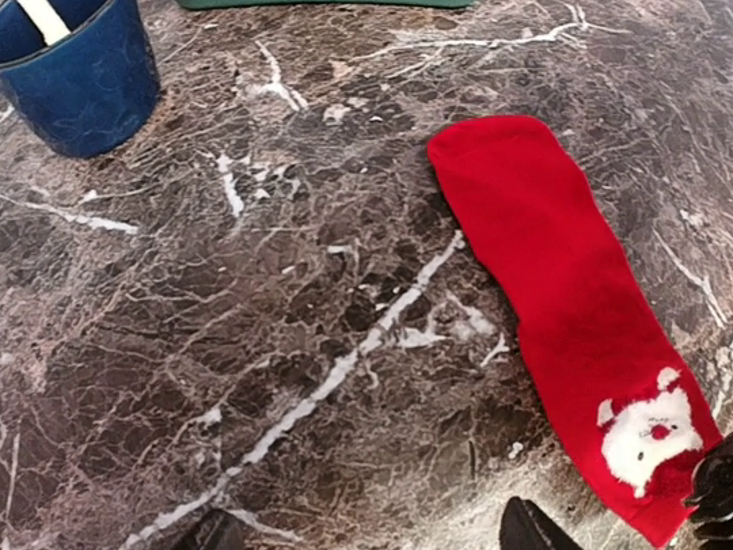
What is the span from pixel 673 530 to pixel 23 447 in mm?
291

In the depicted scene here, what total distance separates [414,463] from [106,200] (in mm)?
203

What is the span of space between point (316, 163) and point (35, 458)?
206mm

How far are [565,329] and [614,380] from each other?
0.109ft

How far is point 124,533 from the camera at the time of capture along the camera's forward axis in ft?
0.540

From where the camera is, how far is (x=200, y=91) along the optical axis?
25.1cm

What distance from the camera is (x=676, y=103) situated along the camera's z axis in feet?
0.892

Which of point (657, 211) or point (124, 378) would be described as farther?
point (657, 211)

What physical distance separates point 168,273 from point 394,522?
0.152 meters

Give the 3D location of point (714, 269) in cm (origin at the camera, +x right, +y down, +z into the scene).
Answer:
(20.7, -0.4, 22.5)

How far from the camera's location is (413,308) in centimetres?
20.9

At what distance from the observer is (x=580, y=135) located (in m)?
0.252

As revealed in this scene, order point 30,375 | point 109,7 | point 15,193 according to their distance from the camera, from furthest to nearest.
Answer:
point 15,193 > point 30,375 > point 109,7

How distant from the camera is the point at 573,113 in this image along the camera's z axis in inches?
10.16

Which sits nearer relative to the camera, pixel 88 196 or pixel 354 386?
pixel 354 386

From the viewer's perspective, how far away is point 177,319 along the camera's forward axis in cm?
20.2

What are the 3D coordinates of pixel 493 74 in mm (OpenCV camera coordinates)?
(79, -125, 265)

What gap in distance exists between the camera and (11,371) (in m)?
0.187

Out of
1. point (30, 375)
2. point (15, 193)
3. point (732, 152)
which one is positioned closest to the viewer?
point (30, 375)

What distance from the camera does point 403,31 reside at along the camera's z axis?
0.276 metres

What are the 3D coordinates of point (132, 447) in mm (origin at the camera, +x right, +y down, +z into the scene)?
(-104, 76, 179)

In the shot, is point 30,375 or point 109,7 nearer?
point 109,7

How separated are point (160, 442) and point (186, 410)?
19 millimetres
